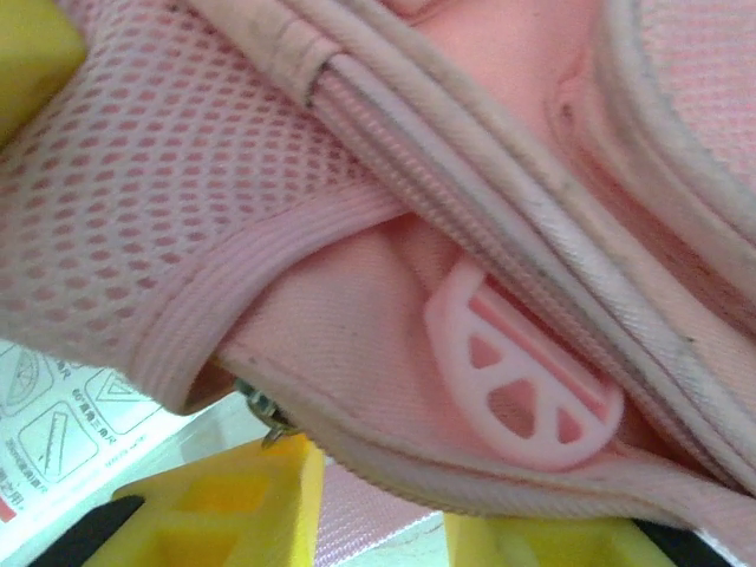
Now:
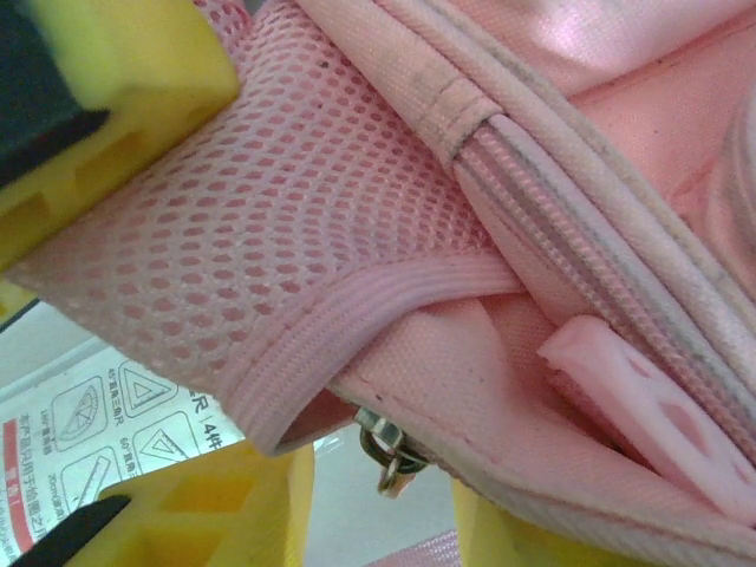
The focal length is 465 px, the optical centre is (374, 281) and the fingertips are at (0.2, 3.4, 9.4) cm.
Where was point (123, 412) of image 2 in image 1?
[67, 365]
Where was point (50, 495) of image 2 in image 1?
[13, 460]
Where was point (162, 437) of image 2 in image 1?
[115, 381]
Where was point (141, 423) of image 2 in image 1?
[89, 371]
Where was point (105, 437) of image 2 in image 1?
[55, 393]
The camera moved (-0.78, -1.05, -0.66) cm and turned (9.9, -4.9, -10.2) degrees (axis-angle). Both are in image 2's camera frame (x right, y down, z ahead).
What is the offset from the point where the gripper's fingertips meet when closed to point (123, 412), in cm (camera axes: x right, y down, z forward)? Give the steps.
Same point in image 1: (67, 365)
Lens distortion: small
With the camera's turn undone = (67, 365) rotated by (-9.9, 4.9, 10.2) degrees = (95, 392)
Disparity in x = 95 - 123 = -28 px
Pixels from centre = 95 - 374 = -279 px
Depth = (focal length * move right - pixels from centre * move ahead) / disparity = (465 * (-0.78) - (-279) * (-0.66)) / (-28) = (-362.7 - 184.14) / (-28) = -546.84 / (-28) = 19.5 cm
Right of the camera ≈ -10.7 cm
Down from the camera ≈ 5.6 cm
Offset = (right, down, depth) - fingertips = (-10.7, 5.6, 19.5) - (0.2, 3.4, 9.4) = (-10.9, 2.2, 10.1) cm
Between the fingers? no
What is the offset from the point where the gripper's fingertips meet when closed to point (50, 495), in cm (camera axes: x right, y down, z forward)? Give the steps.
Same point in image 1: (13, 460)
Lens distortion: small
With the camera's turn undone = (13, 460) rotated by (-9.9, 4.9, 10.2) degrees = (18, 477)
Disparity in x = 18 - 50 = -32 px
Pixels from centre = 18 - 374 = -356 px
Depth = (focal length * move right - pixels from centre * move ahead) / disparity = (465 * (-0.78) - (-356) * (-0.66)) / (-32) = (-362.7 - 234.96) / (-32) = -597.66 / (-32) = 18.7 cm
Right of the camera ≈ -13.2 cm
Down from the camera ≈ 8.7 cm
Offset = (right, down, depth) - fingertips = (-13.2, 8.7, 18.7) - (0.2, 3.4, 9.4) = (-13.4, 5.3, 9.3) cm
Between the fingers? no
